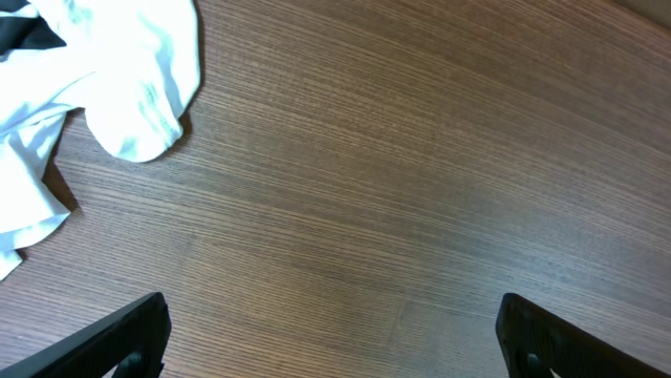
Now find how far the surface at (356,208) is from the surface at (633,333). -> 279 mm
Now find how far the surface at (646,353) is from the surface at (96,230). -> 463 mm
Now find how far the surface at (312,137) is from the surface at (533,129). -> 179 mm
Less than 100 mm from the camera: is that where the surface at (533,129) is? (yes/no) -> no
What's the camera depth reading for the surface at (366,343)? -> 261 mm
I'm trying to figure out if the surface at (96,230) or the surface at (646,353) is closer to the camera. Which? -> the surface at (96,230)
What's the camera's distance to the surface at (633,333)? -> 301 mm
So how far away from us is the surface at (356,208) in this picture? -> 254 mm
